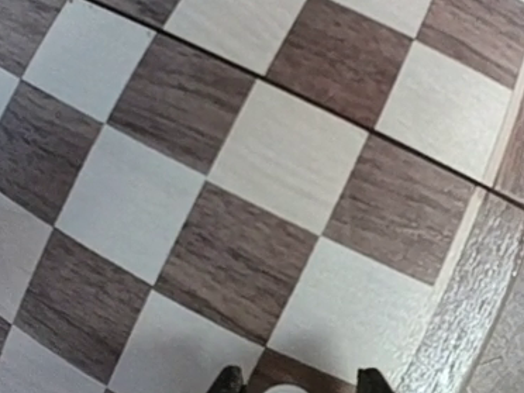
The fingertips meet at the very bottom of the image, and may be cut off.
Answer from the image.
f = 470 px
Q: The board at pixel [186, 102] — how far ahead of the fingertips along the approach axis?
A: Something like 0.047 meters.
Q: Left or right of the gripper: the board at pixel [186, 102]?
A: Left, no doubt.
